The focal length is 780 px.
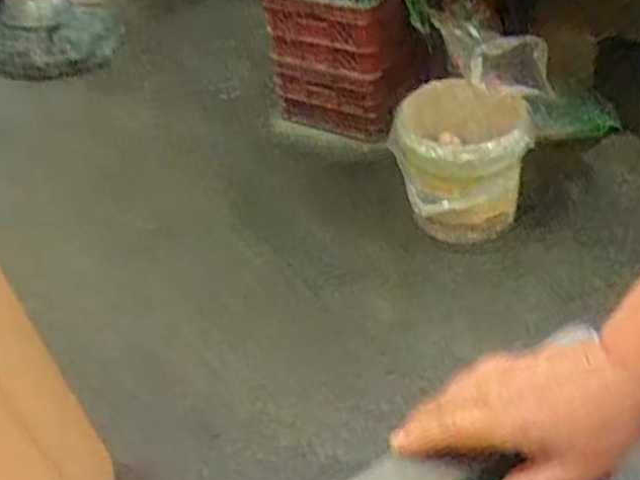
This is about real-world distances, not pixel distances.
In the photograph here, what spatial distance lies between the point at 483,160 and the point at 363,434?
0.61 meters

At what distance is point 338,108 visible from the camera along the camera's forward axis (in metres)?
2.10

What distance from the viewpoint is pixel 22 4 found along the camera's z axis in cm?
220.4

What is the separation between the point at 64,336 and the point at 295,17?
928 mm

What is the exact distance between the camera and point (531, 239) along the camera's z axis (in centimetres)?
174.4

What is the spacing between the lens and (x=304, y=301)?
68.05 inches

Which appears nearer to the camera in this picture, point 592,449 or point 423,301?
point 592,449

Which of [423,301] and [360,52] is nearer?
[423,301]

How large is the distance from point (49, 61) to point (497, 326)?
1540 mm

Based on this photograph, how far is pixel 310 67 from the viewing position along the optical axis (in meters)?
1.99

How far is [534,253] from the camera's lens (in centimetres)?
174.5

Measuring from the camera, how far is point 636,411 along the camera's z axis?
419 millimetres

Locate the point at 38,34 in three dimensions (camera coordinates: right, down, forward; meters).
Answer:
(-0.794, -0.582, 2.285)

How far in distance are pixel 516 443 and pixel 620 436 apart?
5.7cm

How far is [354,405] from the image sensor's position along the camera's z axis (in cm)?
139.3

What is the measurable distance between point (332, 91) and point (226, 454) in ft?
3.30

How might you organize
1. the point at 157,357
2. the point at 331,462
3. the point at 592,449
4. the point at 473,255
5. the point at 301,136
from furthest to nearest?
the point at 301,136, the point at 473,255, the point at 157,357, the point at 331,462, the point at 592,449

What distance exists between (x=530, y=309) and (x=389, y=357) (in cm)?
37.8

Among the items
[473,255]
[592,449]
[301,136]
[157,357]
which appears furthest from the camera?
[301,136]

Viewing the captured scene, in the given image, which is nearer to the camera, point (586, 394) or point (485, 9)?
point (586, 394)

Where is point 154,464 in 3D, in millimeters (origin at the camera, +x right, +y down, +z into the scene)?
(-279, 380, 1349)

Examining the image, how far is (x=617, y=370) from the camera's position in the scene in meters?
0.43

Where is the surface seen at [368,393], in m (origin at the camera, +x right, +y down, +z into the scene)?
(0.087, 0.277, 1.403)
